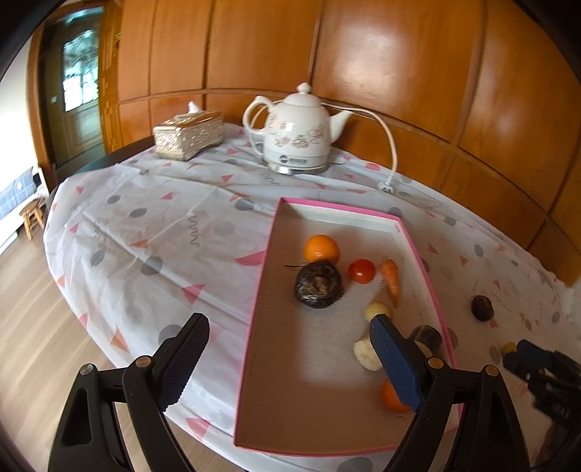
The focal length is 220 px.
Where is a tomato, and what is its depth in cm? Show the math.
Pixel: (362, 271)
Edge pixels: (362, 259), (362, 283)
Apparent span = 283 - 259 = 24 px
Physical span: about 2.6 cm
Depth = focal length * physical span / apparent span = 220 * 2.6 / 24 = 23.8 cm
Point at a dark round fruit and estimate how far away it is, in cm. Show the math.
Pixel: (317, 285)
Edge pixels: (294, 290), (341, 280)
Apparent span = sqrt((341 - 294)^2 + (290 - 280)^2) = 48 px
Physical span: about 4.5 cm
Depth = focal length * physical span / apparent span = 220 * 4.5 / 48 = 20.6 cm
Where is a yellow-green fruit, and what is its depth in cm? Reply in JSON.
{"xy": [374, 308], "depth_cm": 19.5}
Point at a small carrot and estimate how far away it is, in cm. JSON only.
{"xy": [388, 268], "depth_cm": 24.1}
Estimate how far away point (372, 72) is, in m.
0.359
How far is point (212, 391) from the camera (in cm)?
14.7
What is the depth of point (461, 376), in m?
0.053
